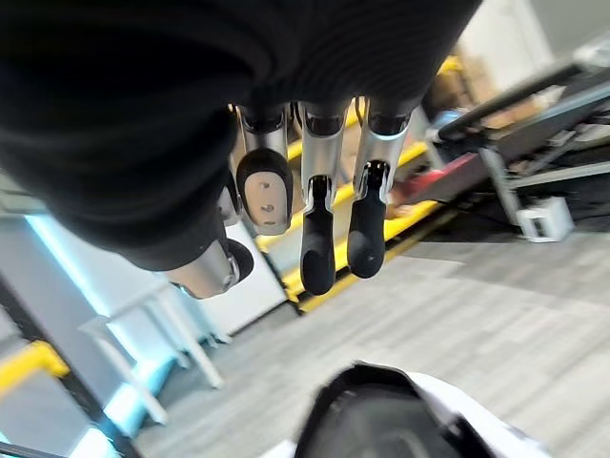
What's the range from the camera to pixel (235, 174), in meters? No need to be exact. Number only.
0.13
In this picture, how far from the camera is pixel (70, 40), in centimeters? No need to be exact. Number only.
4
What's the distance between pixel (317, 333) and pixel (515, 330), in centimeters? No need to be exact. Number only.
97
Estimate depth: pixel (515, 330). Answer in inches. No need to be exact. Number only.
35
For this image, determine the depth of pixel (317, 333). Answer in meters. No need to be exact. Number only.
1.64
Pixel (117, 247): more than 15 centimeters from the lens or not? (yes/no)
no
